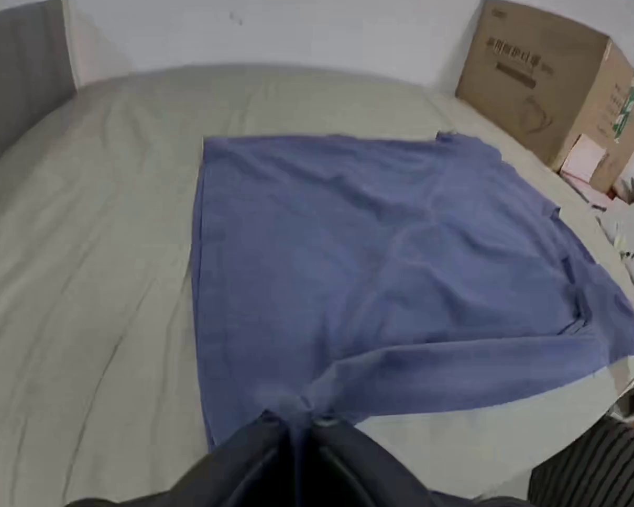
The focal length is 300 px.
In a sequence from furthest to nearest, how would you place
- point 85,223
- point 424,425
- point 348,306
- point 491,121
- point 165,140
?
point 491,121 → point 165,140 → point 85,223 → point 348,306 → point 424,425

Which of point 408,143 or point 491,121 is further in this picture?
point 491,121

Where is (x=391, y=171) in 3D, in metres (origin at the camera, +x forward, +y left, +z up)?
(0.418, -0.109, 0.121)

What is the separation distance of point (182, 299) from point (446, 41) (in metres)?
1.329

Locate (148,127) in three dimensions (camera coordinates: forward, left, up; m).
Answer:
(0.454, 0.300, 0.237)

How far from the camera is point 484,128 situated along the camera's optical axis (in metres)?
0.807

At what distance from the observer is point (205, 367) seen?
189 millimetres

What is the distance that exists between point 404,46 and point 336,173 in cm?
96.7

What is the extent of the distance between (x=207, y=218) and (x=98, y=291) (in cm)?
13.1

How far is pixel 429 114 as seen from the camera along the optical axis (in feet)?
2.421

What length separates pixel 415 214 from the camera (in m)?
0.350

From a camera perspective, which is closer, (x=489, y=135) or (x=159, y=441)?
(x=159, y=441)

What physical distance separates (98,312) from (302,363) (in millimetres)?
176

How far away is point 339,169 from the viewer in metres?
0.387

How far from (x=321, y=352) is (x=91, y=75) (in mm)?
1199

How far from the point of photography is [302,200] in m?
0.335

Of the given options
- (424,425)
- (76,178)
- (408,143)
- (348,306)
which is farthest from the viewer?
(408,143)

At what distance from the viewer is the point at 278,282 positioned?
0.820 ft

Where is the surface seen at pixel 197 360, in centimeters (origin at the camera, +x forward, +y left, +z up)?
(19.2, 8.5, -7.6)

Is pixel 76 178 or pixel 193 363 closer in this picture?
pixel 193 363

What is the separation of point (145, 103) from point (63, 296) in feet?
1.754

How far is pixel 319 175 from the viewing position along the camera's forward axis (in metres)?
0.365

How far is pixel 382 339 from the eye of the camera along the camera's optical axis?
22.3 cm
